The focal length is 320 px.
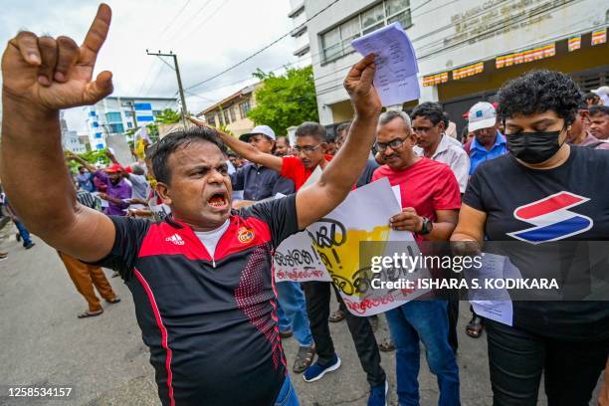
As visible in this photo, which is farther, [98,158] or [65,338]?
[98,158]

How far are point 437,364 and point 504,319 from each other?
590 mm

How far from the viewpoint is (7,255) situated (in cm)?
987

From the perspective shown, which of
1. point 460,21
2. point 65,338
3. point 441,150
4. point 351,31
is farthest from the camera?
point 351,31

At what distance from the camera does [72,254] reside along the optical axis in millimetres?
1157

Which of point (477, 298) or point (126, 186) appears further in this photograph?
point (126, 186)

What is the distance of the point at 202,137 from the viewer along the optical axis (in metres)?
1.50

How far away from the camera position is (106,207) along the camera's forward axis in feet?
18.7

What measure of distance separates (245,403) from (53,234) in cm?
95

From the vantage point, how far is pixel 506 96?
152 centimetres

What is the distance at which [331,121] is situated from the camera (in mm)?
17719

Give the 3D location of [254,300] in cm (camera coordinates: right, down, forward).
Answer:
(-22, 42, 139)

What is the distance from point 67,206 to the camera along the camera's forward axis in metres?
1.03

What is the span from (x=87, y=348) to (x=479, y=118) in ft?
16.9

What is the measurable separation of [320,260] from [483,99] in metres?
11.7

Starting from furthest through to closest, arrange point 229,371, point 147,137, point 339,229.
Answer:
point 147,137, point 339,229, point 229,371

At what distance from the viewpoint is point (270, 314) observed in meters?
1.48

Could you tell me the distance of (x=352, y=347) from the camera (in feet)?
10.3

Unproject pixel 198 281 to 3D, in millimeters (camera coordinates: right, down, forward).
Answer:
(-430, 317, 1306)

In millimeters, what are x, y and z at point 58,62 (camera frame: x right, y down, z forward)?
(-627, -358, 818)

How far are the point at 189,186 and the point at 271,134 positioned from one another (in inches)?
103

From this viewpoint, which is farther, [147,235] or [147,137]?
[147,137]

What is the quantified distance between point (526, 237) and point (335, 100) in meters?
16.4
